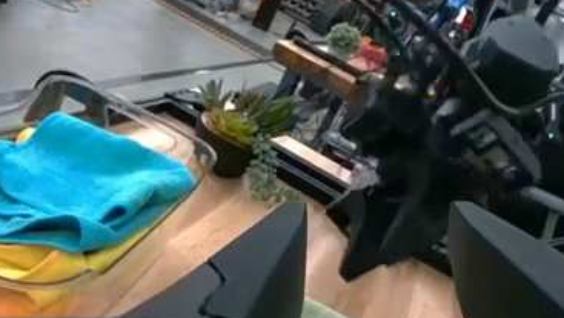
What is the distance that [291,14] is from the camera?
5530 millimetres

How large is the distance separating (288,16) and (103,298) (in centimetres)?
540.5

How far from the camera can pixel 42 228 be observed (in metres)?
0.328

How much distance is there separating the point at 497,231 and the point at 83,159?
15.89 inches

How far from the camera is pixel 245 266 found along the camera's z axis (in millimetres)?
75

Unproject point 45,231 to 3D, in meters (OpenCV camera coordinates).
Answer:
(-0.145, 0.044, 0.328)

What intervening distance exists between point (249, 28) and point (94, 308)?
544.0cm

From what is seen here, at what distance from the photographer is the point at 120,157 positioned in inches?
17.35

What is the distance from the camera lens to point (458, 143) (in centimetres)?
33.9

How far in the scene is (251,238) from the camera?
0.086 metres

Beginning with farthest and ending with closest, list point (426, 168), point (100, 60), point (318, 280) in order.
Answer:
point (100, 60) > point (318, 280) > point (426, 168)

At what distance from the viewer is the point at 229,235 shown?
0.573 metres

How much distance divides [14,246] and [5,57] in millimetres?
2972

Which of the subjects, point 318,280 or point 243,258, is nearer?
point 243,258

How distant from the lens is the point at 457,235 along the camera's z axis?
0.098 meters

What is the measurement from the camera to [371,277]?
2.032 ft

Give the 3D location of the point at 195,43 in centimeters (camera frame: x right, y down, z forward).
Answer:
(-79.0, -108.3, 474.9)

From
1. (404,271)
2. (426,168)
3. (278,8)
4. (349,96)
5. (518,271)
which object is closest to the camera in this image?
(518,271)

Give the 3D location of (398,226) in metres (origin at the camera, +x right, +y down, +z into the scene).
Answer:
(0.091, 0.052, 0.382)

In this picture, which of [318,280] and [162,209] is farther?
[318,280]

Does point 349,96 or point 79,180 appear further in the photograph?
point 349,96

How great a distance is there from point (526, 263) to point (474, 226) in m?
0.017

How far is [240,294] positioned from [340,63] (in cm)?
190.6
